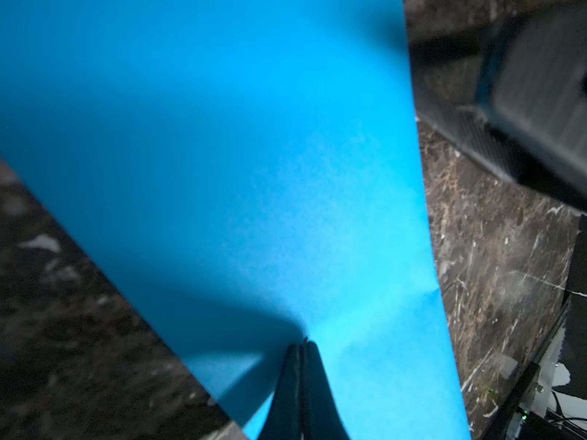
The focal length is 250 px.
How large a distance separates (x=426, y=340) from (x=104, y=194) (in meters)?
0.17

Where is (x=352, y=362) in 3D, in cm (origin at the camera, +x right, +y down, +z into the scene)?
(2.7, 5.9, 11.1)

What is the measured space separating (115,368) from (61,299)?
0.02 m

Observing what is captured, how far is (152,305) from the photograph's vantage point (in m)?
0.07

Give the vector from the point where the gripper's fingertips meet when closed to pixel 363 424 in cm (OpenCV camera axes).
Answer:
(3.3, 4.6, 2.7)

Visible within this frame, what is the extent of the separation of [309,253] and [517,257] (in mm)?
267

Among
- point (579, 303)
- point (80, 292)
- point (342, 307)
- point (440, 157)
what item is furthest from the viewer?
point (579, 303)

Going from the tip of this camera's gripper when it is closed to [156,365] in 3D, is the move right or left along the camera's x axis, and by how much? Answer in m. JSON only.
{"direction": "left", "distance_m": 0.040}

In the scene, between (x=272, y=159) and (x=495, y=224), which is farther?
(x=495, y=224)

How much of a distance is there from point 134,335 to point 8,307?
2.5 centimetres

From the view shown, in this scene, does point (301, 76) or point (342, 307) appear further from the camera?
point (342, 307)

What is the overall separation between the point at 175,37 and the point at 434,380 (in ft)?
0.71

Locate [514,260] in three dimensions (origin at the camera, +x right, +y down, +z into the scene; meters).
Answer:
(0.216, 0.037, 0.237)

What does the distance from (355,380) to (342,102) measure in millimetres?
111

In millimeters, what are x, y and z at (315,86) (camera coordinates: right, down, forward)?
(6, -37, 71)

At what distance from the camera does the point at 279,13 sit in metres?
0.06

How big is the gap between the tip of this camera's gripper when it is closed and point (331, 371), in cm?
2.1

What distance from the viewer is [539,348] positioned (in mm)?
404

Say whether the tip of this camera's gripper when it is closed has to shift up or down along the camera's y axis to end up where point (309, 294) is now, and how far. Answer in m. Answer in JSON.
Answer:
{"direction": "up", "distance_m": 0.022}

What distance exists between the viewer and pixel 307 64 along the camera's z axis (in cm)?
6.9

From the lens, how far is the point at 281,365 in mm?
92

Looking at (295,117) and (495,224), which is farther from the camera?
(495,224)

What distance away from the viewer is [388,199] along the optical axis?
101 mm

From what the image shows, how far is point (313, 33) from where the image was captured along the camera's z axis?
6.7 centimetres

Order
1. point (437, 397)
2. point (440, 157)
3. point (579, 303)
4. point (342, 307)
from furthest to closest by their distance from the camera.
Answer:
point (579, 303), point (437, 397), point (440, 157), point (342, 307)

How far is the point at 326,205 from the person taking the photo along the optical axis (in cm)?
8.5

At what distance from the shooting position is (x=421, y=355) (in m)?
0.15
